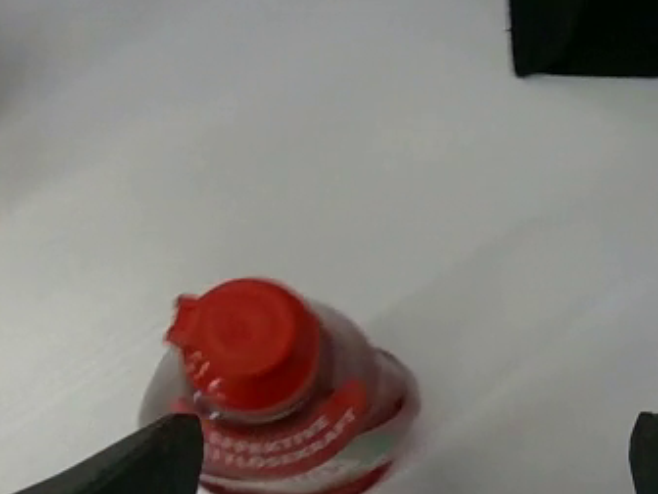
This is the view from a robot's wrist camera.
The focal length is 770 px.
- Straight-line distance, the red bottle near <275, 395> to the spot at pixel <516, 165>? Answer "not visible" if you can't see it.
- They're about 265 mm apart.
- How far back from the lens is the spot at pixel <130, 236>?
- I'd say 381 mm.
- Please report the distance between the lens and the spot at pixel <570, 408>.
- The spot at pixel <570, 408> sits about 347 mm away.
